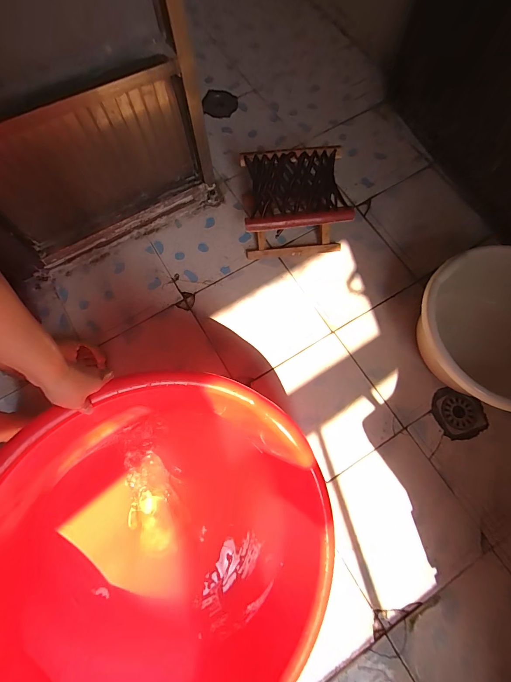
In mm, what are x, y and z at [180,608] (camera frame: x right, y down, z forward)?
(-147, 526, 629)

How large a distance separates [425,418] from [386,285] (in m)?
0.371

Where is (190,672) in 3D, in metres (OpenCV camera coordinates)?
(-0.114, 0.575, 0.556)

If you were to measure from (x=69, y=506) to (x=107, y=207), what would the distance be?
2.447 ft

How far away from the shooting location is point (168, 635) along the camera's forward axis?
1.959ft

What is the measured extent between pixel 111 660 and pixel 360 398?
27.99 inches

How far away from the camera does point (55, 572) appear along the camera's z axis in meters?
0.615

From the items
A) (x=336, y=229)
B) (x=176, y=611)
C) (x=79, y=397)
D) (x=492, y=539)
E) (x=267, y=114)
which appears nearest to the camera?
(x=79, y=397)

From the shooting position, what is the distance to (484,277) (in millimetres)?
775

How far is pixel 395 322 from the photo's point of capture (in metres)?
0.882

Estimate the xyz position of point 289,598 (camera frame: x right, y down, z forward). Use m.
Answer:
(0.064, 0.479, 0.596)

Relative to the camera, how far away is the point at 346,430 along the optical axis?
0.797m

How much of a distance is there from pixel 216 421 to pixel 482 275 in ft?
2.365

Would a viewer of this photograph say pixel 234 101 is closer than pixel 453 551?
No

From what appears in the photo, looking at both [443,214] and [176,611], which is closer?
[176,611]

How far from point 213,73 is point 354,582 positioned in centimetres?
167.3

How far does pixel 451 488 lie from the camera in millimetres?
762

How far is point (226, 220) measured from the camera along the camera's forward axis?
38.93 inches

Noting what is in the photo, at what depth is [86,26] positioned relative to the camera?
0.652 meters

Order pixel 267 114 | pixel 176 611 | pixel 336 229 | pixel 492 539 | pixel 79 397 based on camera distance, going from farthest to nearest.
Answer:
1. pixel 267 114
2. pixel 336 229
3. pixel 492 539
4. pixel 176 611
5. pixel 79 397

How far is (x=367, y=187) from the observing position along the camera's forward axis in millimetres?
1031

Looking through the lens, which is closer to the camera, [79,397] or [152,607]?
[79,397]

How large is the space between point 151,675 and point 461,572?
25.83 inches
